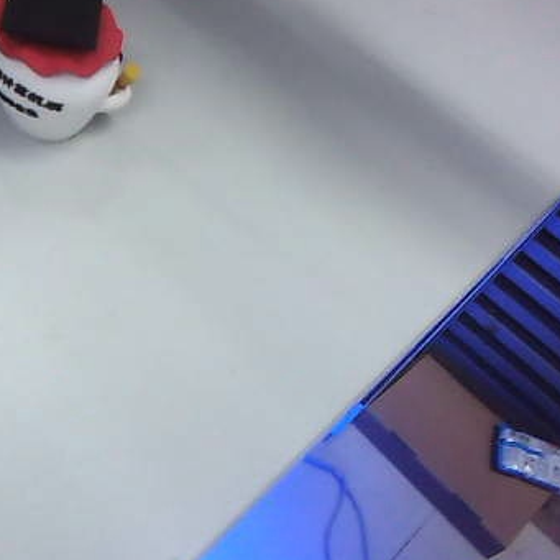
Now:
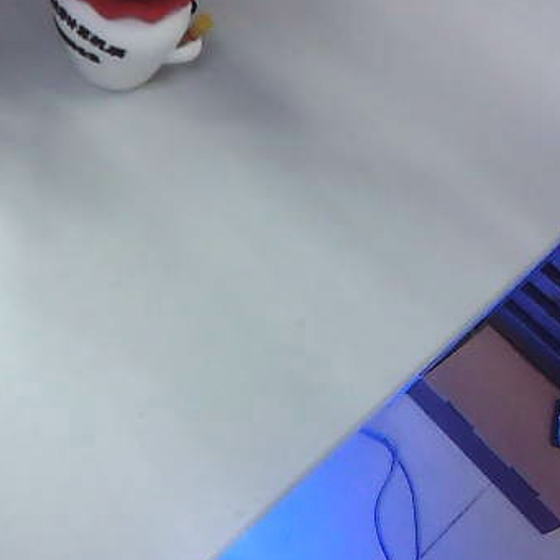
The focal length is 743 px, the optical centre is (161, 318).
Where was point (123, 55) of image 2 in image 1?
[61, 108]
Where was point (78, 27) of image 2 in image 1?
[14, 85]
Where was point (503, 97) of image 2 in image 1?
[423, 146]
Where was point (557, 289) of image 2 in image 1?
[491, 319]
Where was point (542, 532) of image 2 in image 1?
[486, 557]
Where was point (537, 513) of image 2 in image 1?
[480, 537]
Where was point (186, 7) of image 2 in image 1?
[116, 59]
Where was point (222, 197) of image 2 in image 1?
[158, 246]
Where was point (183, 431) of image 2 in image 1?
[121, 478]
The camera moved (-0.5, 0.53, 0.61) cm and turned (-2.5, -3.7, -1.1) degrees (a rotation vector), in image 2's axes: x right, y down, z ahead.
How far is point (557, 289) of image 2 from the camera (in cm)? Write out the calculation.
Same point in image 1: (491, 319)
Lens distortion: small
Without the rotation = (491, 319) rotated by (2.5, 3.7, 1.1) degrees = (551, 293)
Shift in x = 551 − 557 = -6 px, too small to triangulate
Depth ≈ 111.1 cm
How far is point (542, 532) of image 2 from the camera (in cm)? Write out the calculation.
Same point in image 1: (486, 557)
Lens distortion: small
Without the rotation = (486, 557) rotated by (2.5, 3.7, 1.1) degrees = (536, 535)
Shift in x = 536 − 542 = -6 px, too small to triangulate
Depth ≈ 109.7 cm
